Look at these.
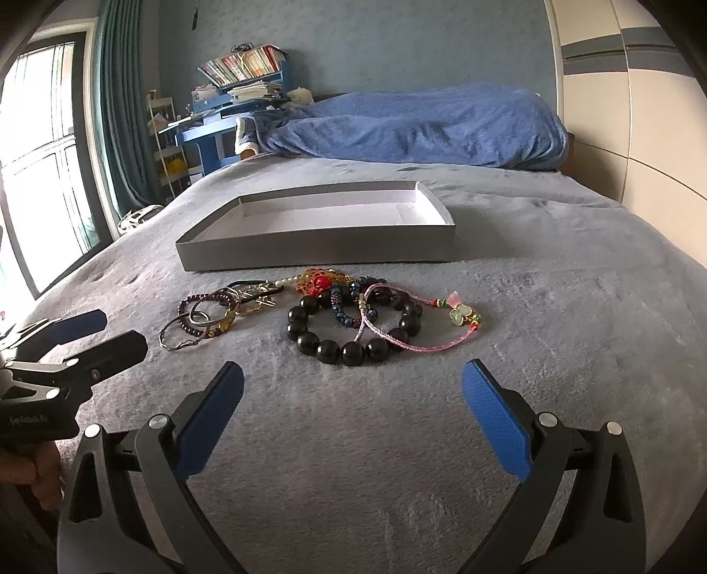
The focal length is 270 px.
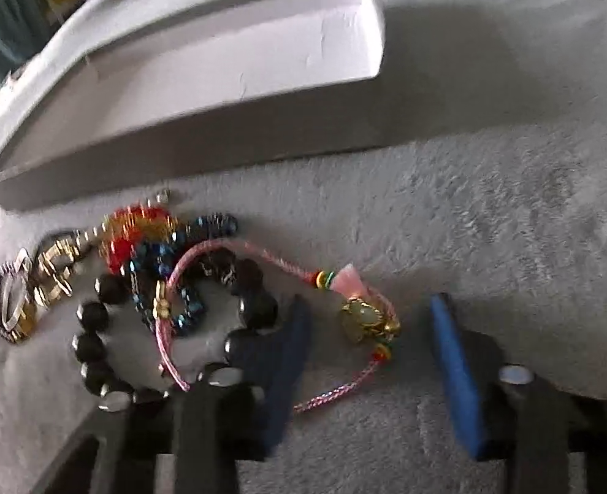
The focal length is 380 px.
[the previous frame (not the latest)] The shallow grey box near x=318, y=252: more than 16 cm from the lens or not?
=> yep
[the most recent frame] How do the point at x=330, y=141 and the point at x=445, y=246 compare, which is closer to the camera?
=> Should be the point at x=445, y=246.
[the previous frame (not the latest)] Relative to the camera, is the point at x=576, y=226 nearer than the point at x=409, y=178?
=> yep
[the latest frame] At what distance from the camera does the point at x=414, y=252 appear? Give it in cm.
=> The depth is 13.2 cm.
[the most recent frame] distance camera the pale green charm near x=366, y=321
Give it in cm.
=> Estimated at 11.6 cm.
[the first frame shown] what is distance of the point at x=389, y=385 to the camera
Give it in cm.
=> I'd say 14.1 cm.
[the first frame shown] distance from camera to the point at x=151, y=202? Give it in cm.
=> 158.1 cm from the camera.
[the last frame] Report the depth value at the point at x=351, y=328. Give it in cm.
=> I'd say 12.0 cm.
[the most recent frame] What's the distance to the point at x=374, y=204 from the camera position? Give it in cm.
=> The camera is 14.9 cm from the point at x=374, y=204.
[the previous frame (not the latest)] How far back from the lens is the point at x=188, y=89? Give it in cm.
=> Roughly 146.9 cm.
